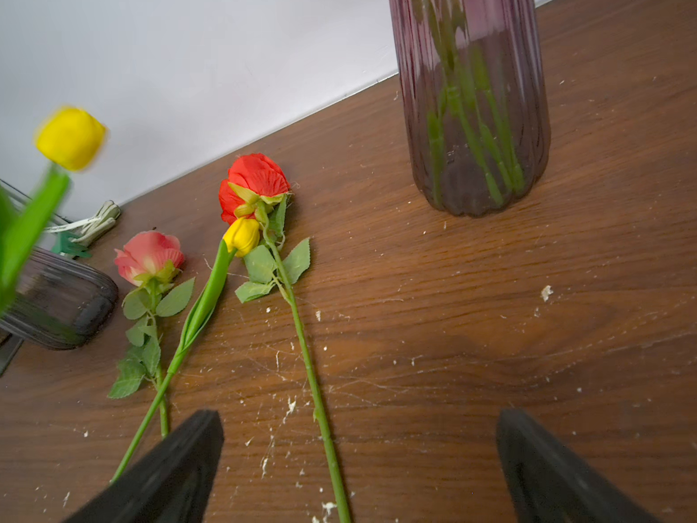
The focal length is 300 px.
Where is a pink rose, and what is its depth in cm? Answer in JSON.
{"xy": [152, 249], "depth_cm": 36.9}
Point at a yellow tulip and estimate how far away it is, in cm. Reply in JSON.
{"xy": [241, 237], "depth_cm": 33.2}
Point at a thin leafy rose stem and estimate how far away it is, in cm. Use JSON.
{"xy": [283, 282], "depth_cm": 28.8}
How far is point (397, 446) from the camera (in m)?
0.18
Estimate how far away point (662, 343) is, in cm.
15.2
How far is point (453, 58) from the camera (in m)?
0.17
